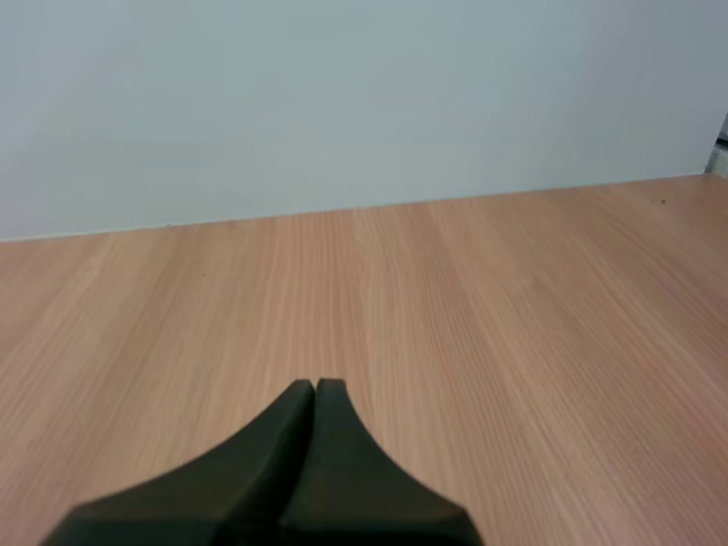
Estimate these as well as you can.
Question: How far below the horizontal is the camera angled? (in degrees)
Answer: 35 degrees

